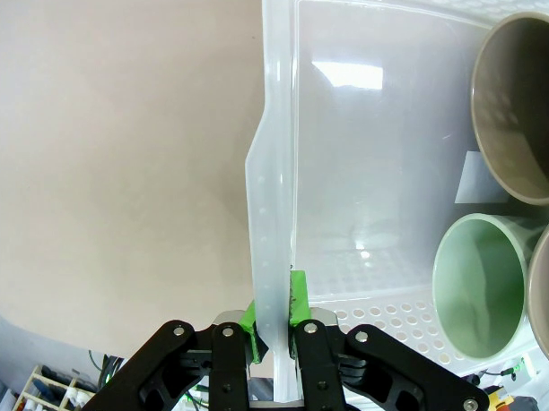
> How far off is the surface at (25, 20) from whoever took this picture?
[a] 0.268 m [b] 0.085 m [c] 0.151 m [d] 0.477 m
c
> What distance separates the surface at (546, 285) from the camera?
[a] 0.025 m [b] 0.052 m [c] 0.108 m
c
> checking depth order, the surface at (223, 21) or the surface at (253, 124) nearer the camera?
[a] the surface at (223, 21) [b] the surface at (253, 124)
a
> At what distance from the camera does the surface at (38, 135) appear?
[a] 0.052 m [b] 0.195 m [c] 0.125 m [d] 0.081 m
b
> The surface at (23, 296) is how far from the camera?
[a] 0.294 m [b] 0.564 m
a
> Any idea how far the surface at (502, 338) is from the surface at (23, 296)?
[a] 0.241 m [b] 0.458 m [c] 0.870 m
b
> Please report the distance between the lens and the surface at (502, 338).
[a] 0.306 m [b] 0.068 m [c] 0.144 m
c
